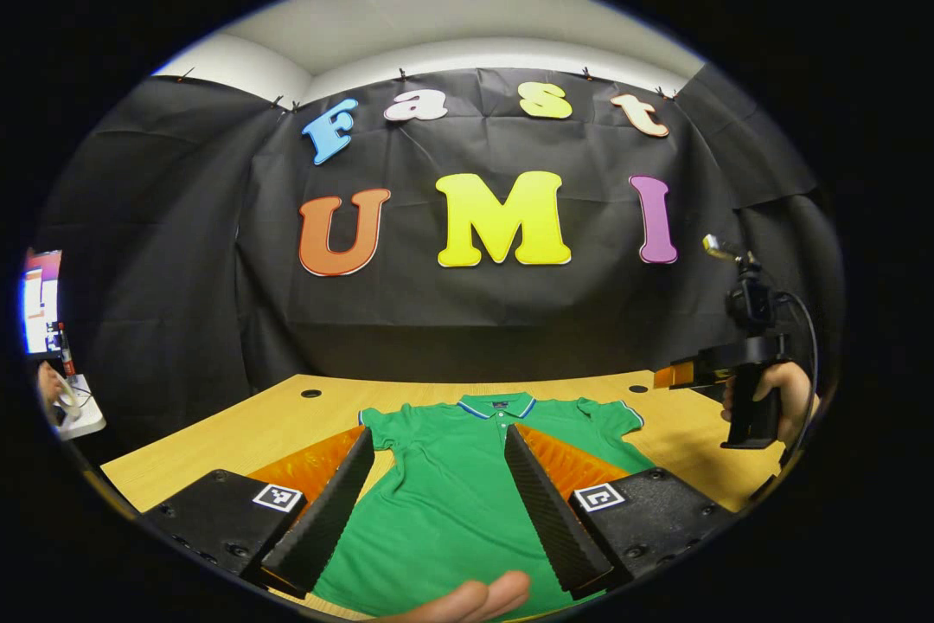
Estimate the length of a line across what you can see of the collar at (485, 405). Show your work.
True size ≈ 15.6 cm
Edge pixels: (457, 405), (534, 405)
Size in pixels = 534 − 457 = 77 px
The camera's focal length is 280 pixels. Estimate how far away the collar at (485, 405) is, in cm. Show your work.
Depth = focal length × true size / size in pixels = 280 × 15.6 / 77 = 56.7 cm
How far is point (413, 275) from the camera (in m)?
0.705
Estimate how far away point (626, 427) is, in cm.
37.4
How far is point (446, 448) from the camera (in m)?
0.384
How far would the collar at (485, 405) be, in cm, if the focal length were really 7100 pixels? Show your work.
Depth = focal length × true size / size in pixels = 7100 × 15.6 / 77 = 1438.4 cm
